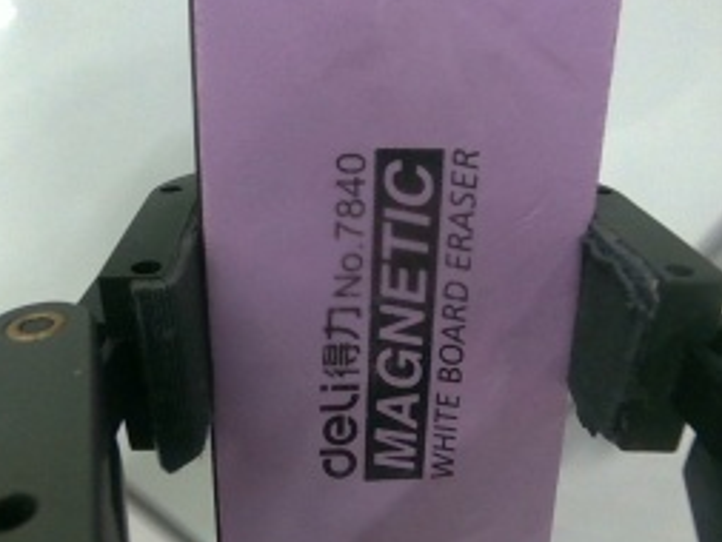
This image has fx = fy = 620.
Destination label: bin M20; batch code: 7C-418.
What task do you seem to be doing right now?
I seem to be gripping a whiteboard eraser, either to pick it up or to move it.
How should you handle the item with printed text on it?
Grip it firmly by its sides, keeping it level.
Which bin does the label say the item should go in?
Bin M20
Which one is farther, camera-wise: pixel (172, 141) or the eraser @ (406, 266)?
Pixel (172, 141).
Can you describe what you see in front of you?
A purple deli magnetic whiteboard eraser, marked No.7840, sits between my two black gripper fingers. The fingers have dark, slightly frayed pads on their inner faces. Behind it is a pale, whitish surface.
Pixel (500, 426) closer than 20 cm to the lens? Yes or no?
Yes.
